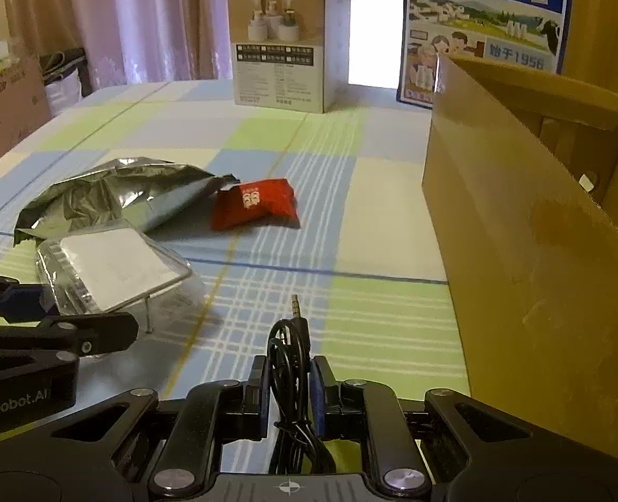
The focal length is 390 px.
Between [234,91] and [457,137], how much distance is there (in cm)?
36.1

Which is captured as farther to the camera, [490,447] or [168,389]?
[168,389]

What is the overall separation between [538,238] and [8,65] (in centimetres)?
139.7

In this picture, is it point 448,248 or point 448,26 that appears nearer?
point 448,248

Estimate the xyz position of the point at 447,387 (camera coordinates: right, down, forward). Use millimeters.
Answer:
(73, 71, 189)

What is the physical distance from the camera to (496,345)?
155 mm

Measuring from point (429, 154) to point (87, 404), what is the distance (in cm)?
30.3

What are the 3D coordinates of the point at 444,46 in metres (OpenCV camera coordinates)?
(0.179, -0.268, 0.445)

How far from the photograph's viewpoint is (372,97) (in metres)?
0.532

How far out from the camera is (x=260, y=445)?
0.507ft

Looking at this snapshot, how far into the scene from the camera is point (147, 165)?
0.830ft

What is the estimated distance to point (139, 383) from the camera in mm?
186

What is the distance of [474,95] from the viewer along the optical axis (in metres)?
0.185

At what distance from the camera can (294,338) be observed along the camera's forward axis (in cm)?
13.4

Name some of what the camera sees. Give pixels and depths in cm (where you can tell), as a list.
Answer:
- black audio cable (286,354)
- blue milk carton (490,7): 38.0 cm
- open cardboard box (552,250): 11.1 cm
- beige product box (285,45): 43.3 cm

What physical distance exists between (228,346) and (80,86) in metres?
1.504

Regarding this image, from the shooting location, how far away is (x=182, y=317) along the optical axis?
22.1 centimetres

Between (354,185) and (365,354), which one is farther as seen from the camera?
(354,185)
